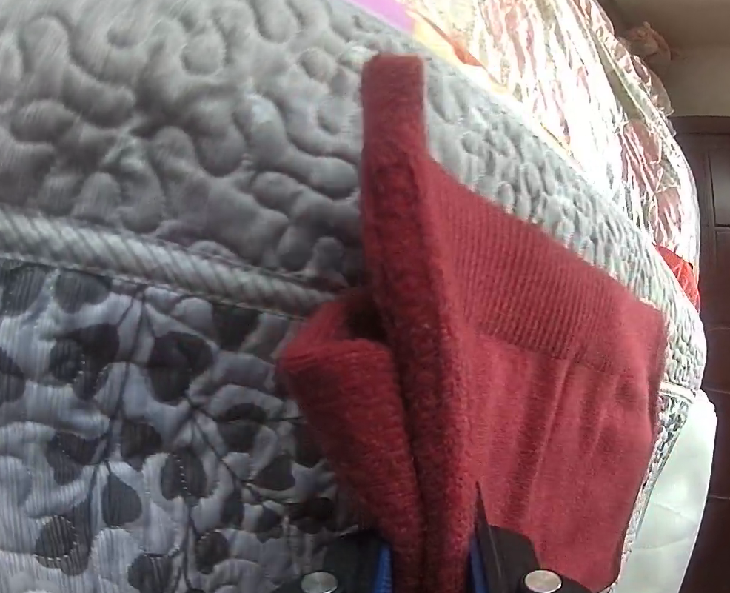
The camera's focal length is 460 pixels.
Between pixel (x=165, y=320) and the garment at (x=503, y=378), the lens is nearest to pixel (x=165, y=320).
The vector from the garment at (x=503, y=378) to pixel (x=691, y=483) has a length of 30.8 in.
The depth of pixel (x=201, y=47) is 5.9 in.
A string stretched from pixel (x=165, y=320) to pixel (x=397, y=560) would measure 4.6 in.
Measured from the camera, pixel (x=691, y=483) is 26.7 in away.
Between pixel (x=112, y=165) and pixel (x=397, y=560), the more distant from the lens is pixel (x=112, y=165).
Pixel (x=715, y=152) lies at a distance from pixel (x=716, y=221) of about 11.0 in.
